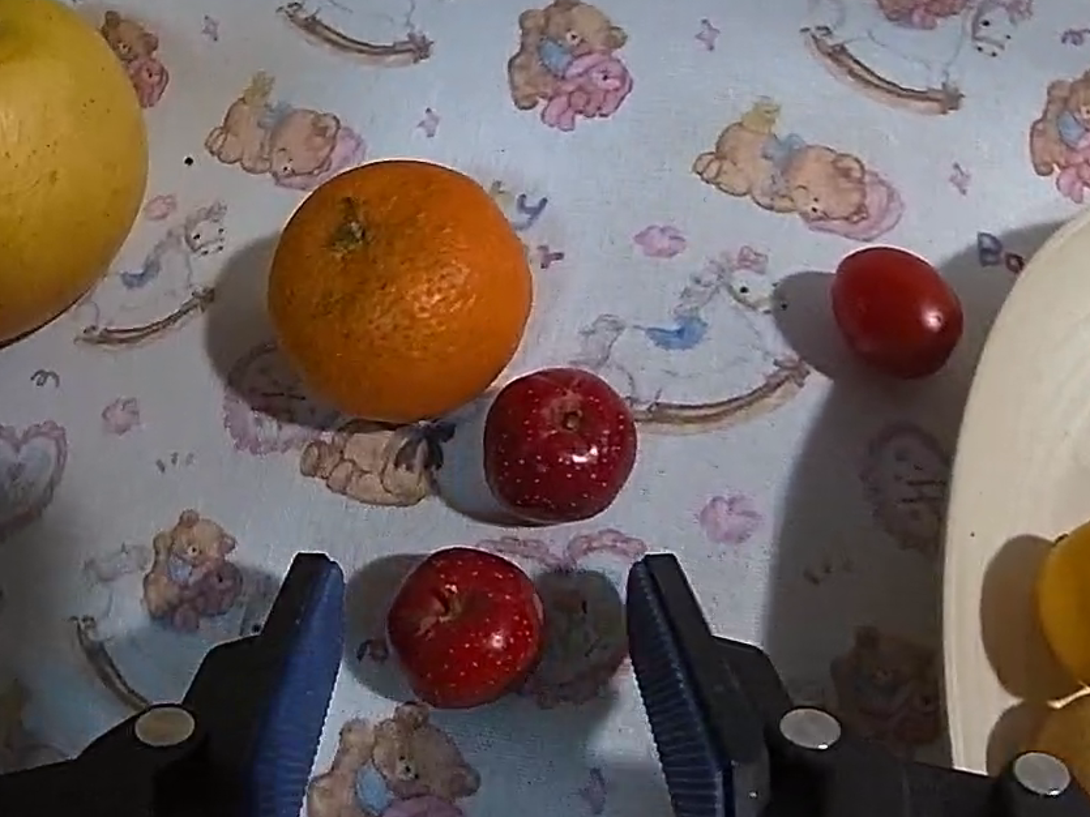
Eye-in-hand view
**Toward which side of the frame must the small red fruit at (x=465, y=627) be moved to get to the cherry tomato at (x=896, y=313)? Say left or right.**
right

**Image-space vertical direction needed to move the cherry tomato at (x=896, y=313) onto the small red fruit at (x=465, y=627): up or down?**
down

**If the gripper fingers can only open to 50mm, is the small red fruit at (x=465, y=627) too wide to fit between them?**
no

